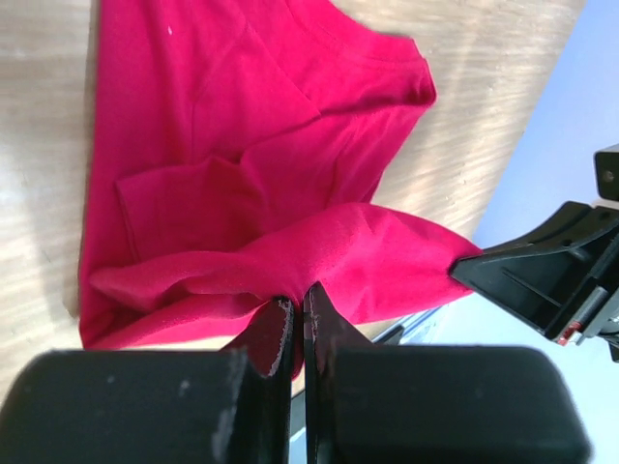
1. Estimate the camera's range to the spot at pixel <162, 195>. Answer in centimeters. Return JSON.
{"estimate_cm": 20.4}
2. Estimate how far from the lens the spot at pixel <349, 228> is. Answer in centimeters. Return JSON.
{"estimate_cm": 18.1}
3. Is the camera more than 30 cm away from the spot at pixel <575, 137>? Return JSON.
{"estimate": true}
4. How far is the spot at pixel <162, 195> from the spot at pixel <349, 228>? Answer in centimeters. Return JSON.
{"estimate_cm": 10.3}
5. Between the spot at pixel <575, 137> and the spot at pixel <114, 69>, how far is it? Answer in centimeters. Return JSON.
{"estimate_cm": 62.3}
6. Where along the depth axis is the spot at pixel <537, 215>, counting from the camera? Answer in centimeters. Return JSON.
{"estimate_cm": 62.8}
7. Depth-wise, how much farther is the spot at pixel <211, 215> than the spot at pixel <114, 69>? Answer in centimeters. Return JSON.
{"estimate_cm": 7.2}
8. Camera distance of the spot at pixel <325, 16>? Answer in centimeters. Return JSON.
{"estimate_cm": 21.9}
